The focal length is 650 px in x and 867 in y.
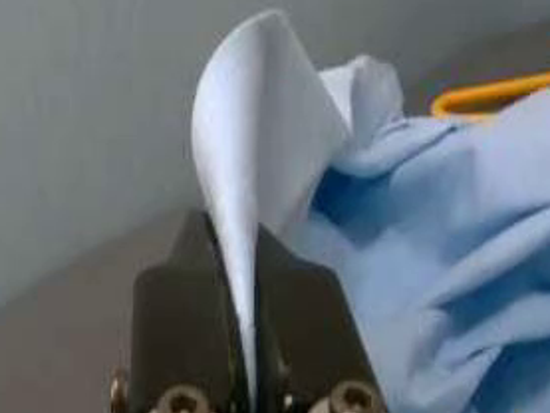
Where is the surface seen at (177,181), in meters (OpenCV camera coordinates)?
(-0.100, -0.019, 0.659)

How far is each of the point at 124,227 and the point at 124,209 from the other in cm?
1.4

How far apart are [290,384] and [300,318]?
0.015 meters

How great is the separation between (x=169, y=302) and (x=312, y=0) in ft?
1.988

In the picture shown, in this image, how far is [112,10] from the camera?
591 mm

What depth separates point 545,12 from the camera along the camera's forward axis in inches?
33.29

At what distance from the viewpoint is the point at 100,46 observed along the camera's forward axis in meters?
0.592

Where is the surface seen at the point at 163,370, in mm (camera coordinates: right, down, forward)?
(-17, 19, 99)

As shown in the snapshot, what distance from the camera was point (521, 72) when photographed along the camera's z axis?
69.1cm

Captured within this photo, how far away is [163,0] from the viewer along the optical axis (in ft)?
2.014

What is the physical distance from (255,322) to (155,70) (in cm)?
53.2

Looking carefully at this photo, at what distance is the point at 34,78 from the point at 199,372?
52.2cm

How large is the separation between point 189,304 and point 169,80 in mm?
536

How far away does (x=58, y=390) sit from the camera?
443 mm

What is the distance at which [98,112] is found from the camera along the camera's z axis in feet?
1.976

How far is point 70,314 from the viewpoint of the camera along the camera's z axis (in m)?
0.527

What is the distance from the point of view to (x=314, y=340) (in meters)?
0.107

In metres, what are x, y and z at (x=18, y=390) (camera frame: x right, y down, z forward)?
(-0.190, 0.103, 0.454)
